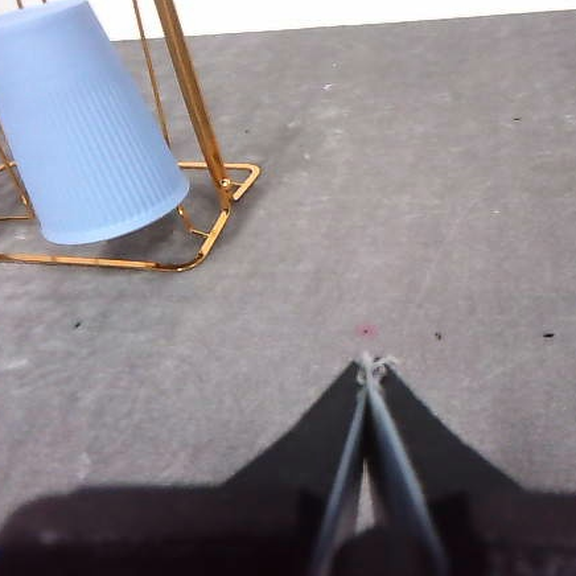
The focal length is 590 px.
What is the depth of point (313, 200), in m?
0.405
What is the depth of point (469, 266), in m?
0.332
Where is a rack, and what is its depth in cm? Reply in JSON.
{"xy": [193, 91], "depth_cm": 35.4}
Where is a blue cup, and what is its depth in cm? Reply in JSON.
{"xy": [74, 123], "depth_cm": 28.5}
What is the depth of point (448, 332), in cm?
29.4
